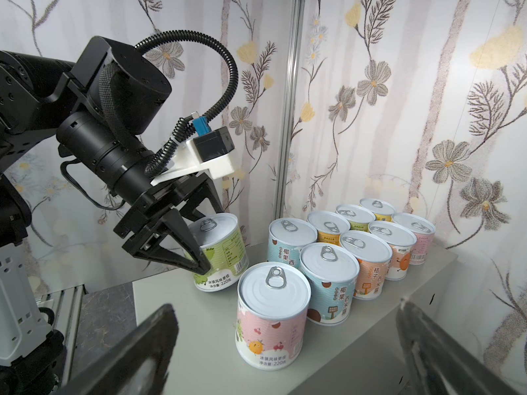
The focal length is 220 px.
Are my finger tips less than 40 cm off from the green can at pixel [227, 260]?
[a] Yes
[b] No
Answer: a
Depth estimate for the light blue can at pixel [285, 251], please.
[a] 31.2 cm
[b] 19.8 cm
[c] 12.6 cm
[d] 49.1 cm
Answer: a
